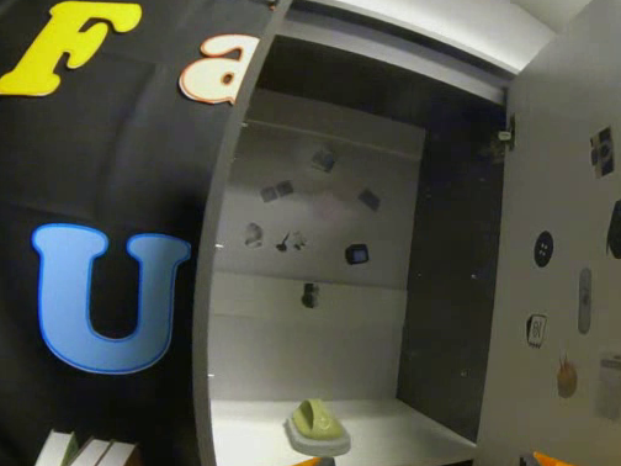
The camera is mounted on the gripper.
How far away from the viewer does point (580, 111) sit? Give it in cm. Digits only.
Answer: 33.5
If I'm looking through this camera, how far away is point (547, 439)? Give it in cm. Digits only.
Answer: 28.6
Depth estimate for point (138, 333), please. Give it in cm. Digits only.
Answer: 71.5
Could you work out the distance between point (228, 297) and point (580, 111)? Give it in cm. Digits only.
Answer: 58.6
